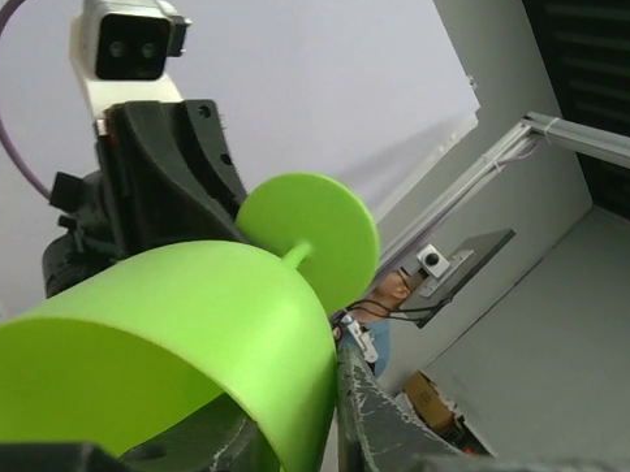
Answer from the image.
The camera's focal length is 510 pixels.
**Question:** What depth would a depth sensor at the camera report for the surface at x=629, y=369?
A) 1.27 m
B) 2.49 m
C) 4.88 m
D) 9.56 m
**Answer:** B) 2.49 m

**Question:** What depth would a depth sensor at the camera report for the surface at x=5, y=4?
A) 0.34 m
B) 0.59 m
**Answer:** B) 0.59 m

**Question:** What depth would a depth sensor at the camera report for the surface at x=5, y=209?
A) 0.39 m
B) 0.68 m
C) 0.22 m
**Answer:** B) 0.68 m

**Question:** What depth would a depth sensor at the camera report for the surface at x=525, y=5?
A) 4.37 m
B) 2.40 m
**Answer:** B) 2.40 m

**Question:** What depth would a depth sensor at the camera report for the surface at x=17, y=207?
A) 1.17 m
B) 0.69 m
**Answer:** B) 0.69 m

